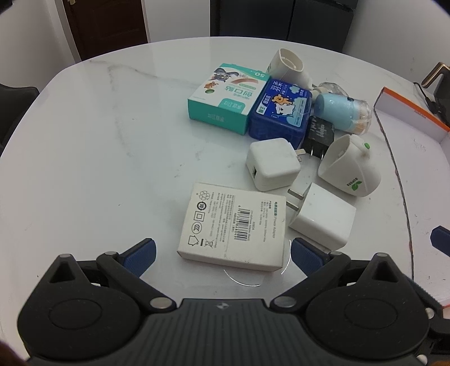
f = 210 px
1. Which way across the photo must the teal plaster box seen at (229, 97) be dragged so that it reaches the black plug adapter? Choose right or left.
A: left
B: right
B: right
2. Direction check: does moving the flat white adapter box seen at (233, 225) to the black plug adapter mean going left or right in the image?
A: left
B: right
B: right
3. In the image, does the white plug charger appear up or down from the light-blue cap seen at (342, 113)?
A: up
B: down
B: down
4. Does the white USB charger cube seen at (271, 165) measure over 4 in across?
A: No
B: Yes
A: No
